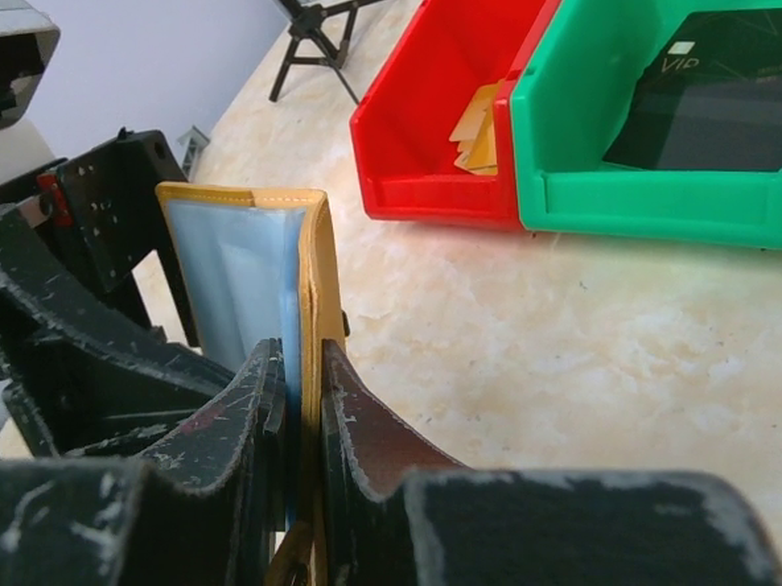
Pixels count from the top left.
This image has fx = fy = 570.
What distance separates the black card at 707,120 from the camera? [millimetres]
around 286 millimeters

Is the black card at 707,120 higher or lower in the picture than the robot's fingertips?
higher

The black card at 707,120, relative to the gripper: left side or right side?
right

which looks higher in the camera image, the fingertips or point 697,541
the fingertips

